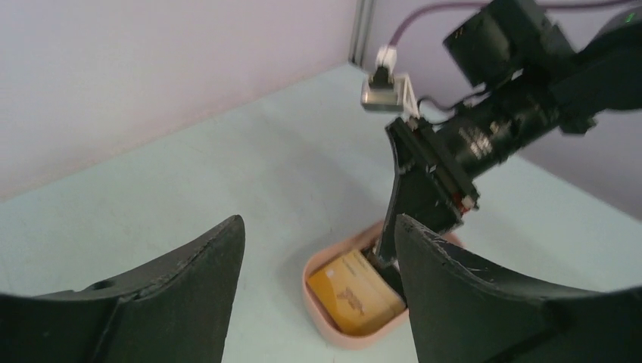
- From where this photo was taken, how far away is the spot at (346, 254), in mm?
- 374 mm.
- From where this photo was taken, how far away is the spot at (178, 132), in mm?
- 523 mm.
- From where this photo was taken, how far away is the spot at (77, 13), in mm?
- 359 mm.
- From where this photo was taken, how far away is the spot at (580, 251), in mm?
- 435 mm.
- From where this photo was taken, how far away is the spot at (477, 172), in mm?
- 273 mm.
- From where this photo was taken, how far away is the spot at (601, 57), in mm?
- 207 mm.
